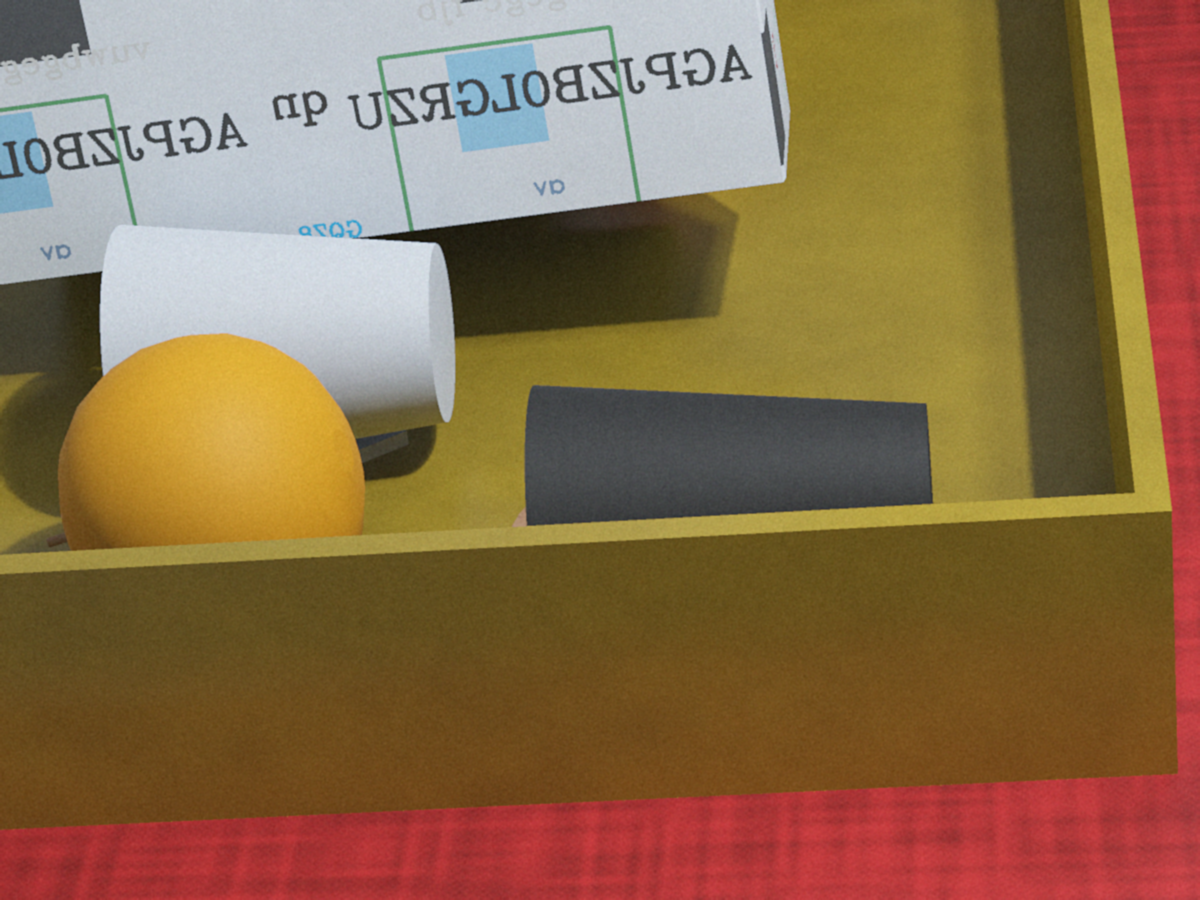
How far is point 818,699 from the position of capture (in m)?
0.902

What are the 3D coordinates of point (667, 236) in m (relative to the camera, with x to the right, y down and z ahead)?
(0.020, -0.062, 1.129)

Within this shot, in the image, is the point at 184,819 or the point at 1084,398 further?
the point at 1084,398

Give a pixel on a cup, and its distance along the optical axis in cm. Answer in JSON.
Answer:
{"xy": [297, 308], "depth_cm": 100.6}

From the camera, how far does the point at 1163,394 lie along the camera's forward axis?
3.414 ft

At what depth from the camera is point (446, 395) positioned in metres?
1.031

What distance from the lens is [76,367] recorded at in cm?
110.2

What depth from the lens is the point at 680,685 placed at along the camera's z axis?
2.957 ft

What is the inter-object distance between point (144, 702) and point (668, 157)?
0.224 meters

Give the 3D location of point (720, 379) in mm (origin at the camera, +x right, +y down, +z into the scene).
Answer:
(33, -19, 1063)

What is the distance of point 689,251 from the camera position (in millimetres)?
1121

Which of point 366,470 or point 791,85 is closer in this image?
point 366,470

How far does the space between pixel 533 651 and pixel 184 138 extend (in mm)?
219

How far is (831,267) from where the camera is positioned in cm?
110.5

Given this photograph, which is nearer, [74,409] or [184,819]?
[184,819]

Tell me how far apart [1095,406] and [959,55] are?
202 mm

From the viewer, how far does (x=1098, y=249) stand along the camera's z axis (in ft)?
3.380

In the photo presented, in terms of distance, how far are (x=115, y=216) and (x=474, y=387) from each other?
0.108 metres
